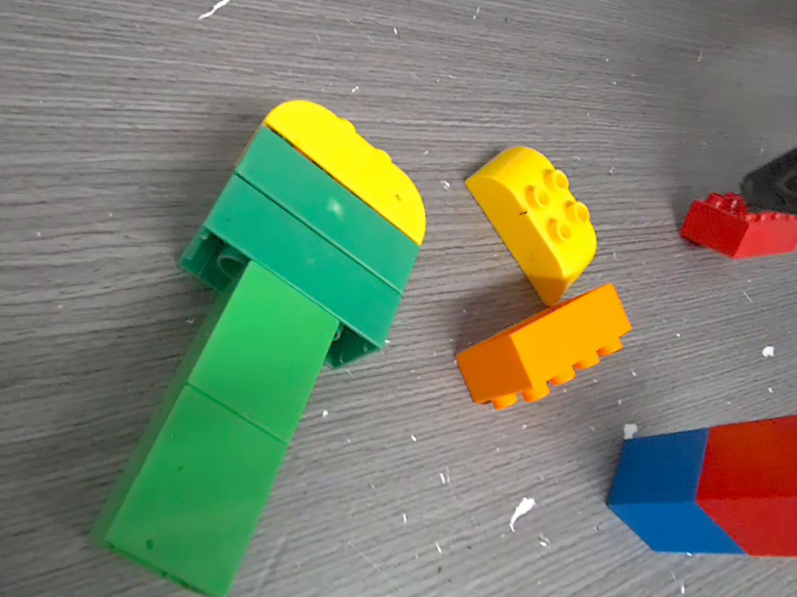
(1) How long do you think the orange brick @ <558, 343> is? Reply in plain English.
Solution: 68 mm or so.
(2) What's the orange brick @ <558, 343>'s width? Reply in plain English.
Solution: roughly 25 mm
